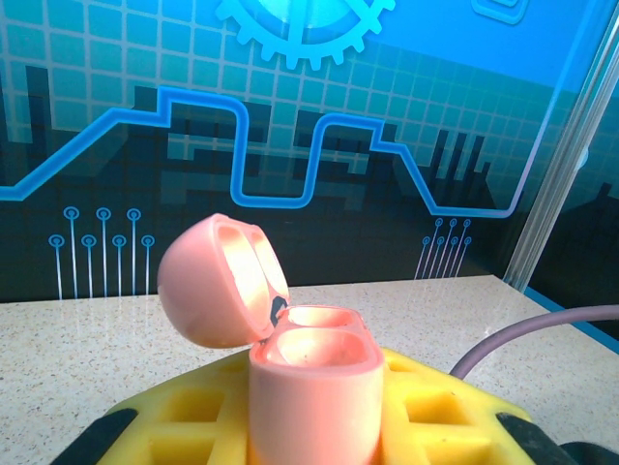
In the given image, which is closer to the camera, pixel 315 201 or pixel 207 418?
pixel 207 418

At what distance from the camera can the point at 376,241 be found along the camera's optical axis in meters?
0.69

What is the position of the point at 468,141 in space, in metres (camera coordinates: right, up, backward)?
(0.289, 0.163, -0.681)

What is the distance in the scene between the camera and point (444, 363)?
0.53m

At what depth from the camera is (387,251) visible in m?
0.71

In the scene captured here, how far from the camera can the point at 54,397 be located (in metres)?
0.37

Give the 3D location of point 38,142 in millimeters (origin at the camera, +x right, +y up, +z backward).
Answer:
(-321, 105, -441)

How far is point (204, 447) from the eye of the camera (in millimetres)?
57

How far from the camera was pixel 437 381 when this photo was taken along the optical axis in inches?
2.79

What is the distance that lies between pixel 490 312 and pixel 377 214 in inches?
11.00

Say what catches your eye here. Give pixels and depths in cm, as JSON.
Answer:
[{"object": "pink plastic charging case", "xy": [314, 388], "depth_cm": 5.1}]

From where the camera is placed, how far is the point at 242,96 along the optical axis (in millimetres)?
507

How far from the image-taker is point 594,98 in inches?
27.89

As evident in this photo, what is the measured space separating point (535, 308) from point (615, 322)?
0.438 ft

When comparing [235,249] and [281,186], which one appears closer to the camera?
[235,249]

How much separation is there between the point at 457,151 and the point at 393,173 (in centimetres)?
13.7

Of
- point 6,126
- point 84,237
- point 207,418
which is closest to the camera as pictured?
point 207,418

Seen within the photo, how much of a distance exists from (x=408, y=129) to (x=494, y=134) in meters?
0.19
